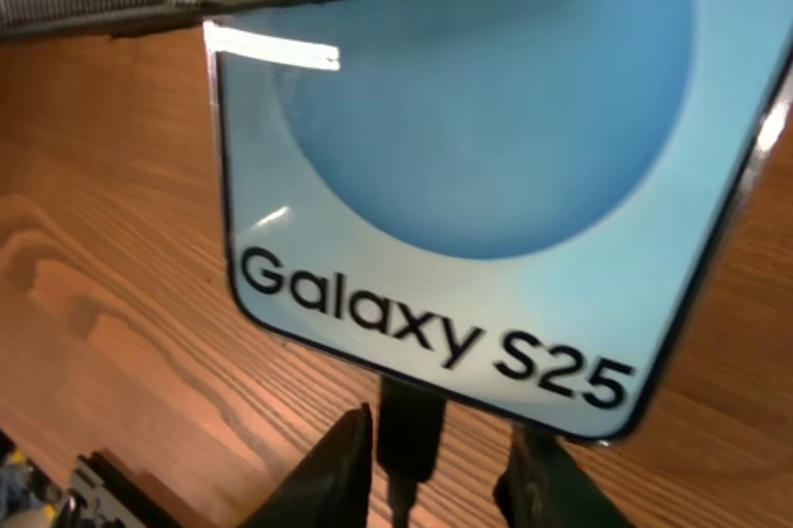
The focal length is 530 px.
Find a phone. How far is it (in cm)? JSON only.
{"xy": [499, 129], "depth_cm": 6.5}
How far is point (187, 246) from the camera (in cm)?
47.8
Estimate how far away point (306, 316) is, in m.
0.086
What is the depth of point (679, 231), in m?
0.062
